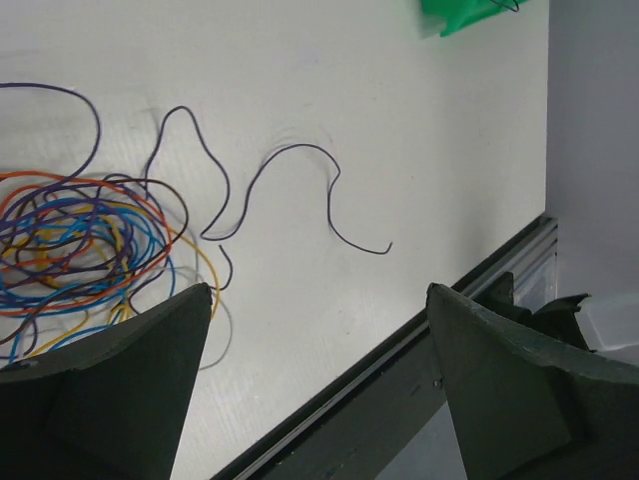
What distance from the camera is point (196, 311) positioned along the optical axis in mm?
132

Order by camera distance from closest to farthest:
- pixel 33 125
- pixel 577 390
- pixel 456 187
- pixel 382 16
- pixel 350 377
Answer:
pixel 577 390 < pixel 33 125 < pixel 382 16 < pixel 350 377 < pixel 456 187

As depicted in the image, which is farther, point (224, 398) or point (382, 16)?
point (382, 16)

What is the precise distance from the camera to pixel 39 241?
21.1 centimetres

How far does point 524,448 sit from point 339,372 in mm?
341

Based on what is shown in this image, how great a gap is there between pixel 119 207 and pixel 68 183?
0.096 ft

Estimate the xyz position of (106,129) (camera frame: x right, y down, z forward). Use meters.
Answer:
(-0.128, -0.069, 0.230)

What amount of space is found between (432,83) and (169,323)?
0.411m

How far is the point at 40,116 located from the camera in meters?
0.209

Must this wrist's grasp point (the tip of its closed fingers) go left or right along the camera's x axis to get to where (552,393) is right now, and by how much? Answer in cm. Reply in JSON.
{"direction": "right", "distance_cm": 4.2}

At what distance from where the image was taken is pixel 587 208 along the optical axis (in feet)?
2.312

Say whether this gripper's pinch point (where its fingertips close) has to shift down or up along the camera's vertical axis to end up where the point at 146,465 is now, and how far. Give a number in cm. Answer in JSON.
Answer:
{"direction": "down", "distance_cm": 3.7}

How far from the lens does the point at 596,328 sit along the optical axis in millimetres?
447

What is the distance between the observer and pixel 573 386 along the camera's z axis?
62 millimetres

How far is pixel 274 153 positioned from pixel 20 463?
0.272 metres

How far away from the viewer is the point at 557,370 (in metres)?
0.069

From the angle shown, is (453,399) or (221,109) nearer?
(453,399)

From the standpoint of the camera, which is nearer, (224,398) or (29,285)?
(29,285)

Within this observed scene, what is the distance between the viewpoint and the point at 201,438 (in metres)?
0.309

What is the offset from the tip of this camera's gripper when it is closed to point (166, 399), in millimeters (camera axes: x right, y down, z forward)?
(-41, 25, -42)

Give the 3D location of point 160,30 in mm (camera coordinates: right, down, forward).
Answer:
(-100, -134, 241)

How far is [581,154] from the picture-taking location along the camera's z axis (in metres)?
0.678

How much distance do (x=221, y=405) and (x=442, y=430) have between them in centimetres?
39.1

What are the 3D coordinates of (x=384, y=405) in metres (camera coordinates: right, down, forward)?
(0.075, 0.188, 0.462)

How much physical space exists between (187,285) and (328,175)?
0.509ft

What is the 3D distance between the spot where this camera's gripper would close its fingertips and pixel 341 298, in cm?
24.4

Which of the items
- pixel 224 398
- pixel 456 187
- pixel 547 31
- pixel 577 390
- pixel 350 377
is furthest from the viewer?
pixel 547 31
